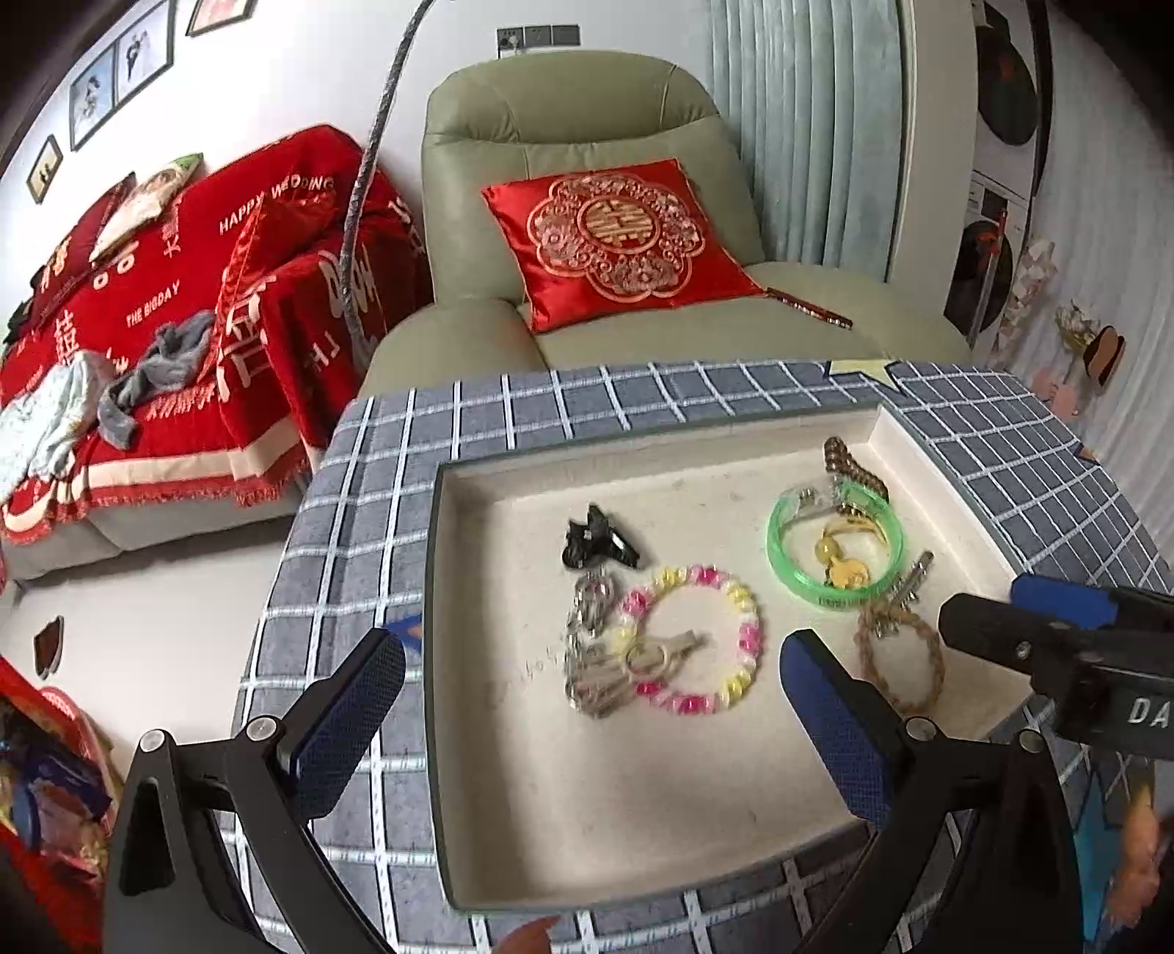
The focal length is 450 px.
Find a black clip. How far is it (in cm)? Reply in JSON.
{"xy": [593, 541], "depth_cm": 21.2}
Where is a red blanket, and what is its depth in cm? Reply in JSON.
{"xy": [250, 243], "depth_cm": 55.6}
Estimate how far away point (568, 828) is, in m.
0.136
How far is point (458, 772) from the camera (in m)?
0.142
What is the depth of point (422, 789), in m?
0.149
